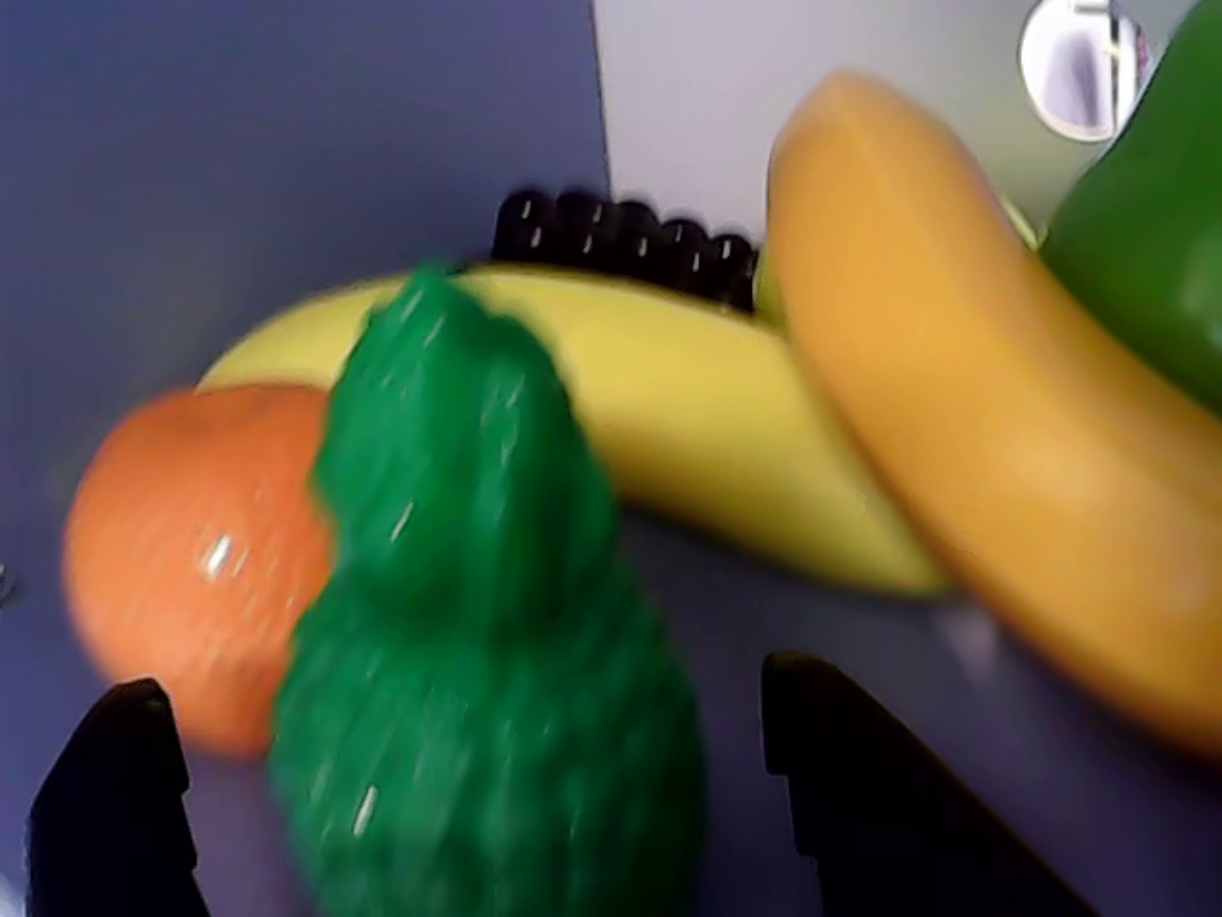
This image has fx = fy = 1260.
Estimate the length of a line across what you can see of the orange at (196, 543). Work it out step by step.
True span ≈ 4.8 cm
Opposite edges: (193, 392), (201, 746)
Span in the image = √((201 − 193)² + (746 − 392)²) = 354 px
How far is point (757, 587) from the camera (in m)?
0.197
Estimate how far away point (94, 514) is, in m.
0.161
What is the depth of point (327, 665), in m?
0.111
